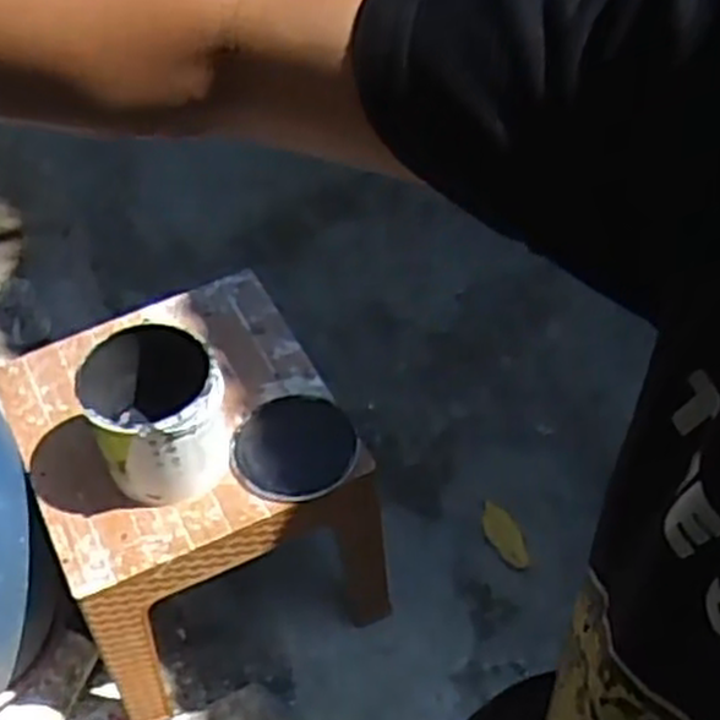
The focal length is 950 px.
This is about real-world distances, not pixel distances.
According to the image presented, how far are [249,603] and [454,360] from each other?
29.29 inches

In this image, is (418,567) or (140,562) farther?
(418,567)

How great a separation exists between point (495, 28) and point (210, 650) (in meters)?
1.52

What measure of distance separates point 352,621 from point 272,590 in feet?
0.53

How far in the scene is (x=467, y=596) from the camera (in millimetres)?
1780

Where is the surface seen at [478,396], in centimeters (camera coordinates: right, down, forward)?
(25.3, 8.0, 206.5)

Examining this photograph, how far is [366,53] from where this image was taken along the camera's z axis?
1.070ft

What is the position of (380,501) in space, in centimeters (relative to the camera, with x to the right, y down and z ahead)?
(4.1, 28.7, 191.3)

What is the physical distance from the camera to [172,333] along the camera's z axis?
1.29m

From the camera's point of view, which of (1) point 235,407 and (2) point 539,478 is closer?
(1) point 235,407

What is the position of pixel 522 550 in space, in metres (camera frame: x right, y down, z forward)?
(0.317, 0.373, 1.856)

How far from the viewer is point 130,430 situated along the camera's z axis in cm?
118.7

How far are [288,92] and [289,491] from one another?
1.04 metres

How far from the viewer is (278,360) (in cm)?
152.5

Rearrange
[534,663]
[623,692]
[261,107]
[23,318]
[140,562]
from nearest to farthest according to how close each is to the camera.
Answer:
1. [623,692]
2. [261,107]
3. [140,562]
4. [534,663]
5. [23,318]

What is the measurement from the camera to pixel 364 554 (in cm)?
182.3

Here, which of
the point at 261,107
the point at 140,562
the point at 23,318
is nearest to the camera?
the point at 261,107

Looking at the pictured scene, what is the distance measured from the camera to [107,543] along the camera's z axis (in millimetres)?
1292

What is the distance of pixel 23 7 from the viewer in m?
0.30

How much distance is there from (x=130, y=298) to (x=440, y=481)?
1038 mm

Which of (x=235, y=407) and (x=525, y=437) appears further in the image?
(x=525, y=437)

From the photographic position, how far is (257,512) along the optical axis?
1329 millimetres

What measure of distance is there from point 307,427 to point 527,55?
1.16 m
